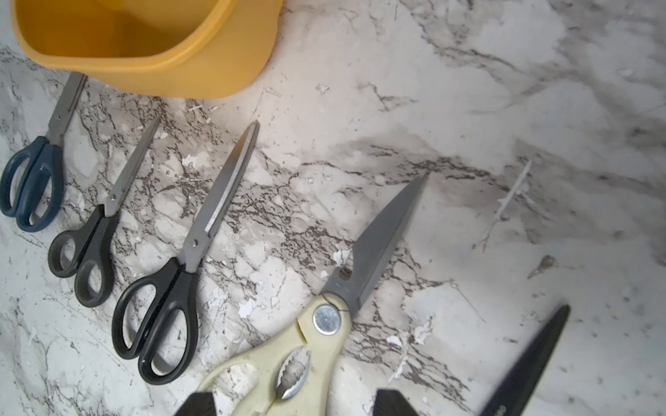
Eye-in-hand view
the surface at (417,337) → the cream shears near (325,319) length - 46 mm
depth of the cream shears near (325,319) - 166 mm
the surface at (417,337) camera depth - 167 mm
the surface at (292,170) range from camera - 190 mm
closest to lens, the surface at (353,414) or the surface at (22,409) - the surface at (353,414)
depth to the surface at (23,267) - 228 mm
